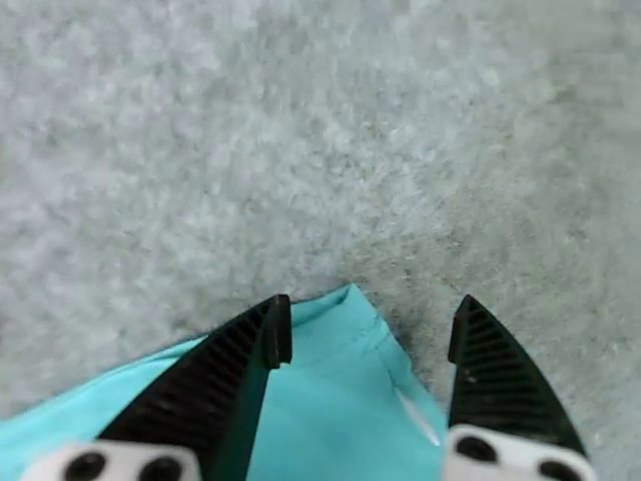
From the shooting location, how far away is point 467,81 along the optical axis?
0.435 ft

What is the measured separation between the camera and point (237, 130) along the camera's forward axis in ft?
0.427

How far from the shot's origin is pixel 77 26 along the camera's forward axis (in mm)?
117

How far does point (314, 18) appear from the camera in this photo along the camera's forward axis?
12.3 cm

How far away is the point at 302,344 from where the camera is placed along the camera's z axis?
15.3cm

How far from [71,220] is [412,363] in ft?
0.401

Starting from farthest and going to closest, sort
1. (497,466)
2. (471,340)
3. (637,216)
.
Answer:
(637,216), (471,340), (497,466)

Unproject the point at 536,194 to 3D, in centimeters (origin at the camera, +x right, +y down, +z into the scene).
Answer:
(7.4, -1.3, 14.7)

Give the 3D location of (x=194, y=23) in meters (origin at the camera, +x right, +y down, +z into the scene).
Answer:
(-0.030, -0.056, 0.121)

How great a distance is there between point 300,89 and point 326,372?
93mm

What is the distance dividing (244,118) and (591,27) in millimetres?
103

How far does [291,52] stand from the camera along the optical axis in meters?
0.125

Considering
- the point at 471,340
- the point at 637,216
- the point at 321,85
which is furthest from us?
the point at 637,216

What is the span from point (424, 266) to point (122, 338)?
4.07 inches

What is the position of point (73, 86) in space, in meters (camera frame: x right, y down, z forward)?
(-0.063, -0.040, 0.122)

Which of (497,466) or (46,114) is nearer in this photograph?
(497,466)

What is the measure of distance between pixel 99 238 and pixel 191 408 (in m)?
0.072

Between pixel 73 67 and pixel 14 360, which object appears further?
pixel 14 360

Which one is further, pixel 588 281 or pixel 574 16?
pixel 588 281

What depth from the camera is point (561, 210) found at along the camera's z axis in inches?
5.91

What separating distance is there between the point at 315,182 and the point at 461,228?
0.167 feet

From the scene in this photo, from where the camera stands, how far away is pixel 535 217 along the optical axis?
15.0 cm

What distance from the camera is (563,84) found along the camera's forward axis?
0.445ft
